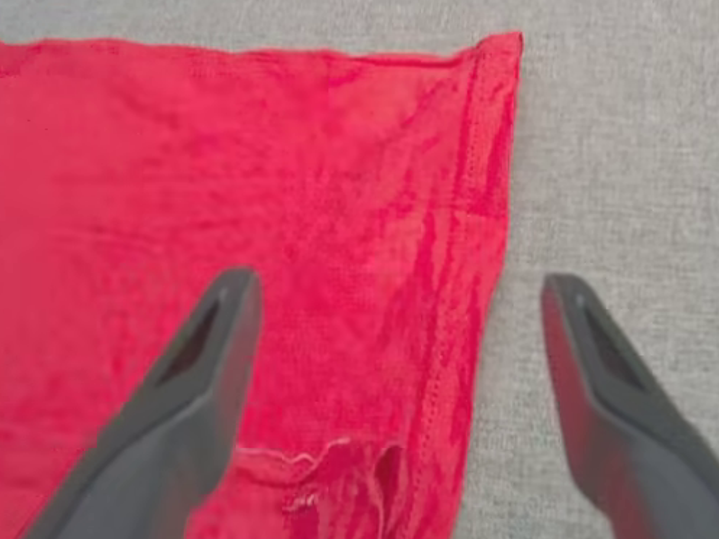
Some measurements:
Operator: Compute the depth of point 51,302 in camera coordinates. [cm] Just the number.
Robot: 23.6
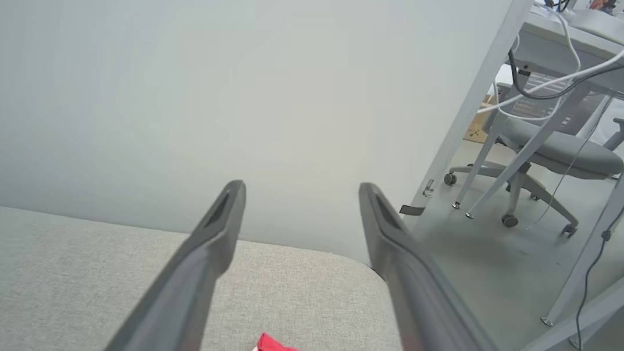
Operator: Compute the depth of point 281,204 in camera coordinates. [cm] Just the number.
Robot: 53.9
